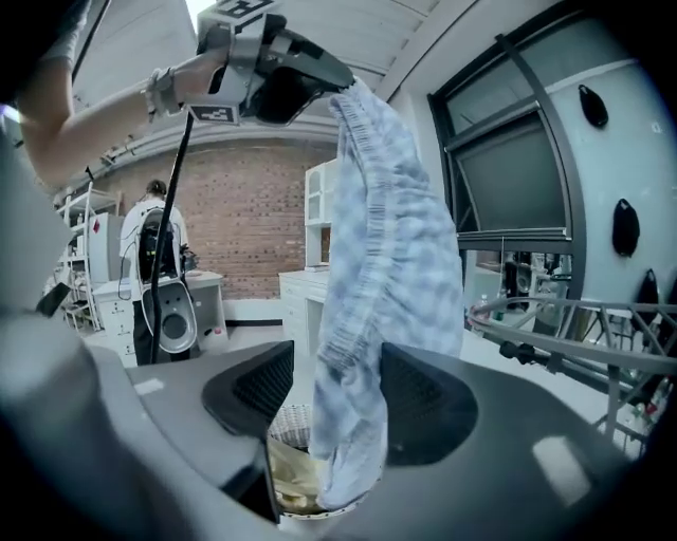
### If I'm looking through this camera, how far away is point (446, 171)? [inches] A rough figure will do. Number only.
42

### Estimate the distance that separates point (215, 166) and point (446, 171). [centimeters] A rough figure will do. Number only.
259

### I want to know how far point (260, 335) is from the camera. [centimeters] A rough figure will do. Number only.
165

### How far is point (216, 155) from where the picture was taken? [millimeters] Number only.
1594

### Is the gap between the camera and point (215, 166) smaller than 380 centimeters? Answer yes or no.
Yes.

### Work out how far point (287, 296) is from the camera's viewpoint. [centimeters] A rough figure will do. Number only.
144

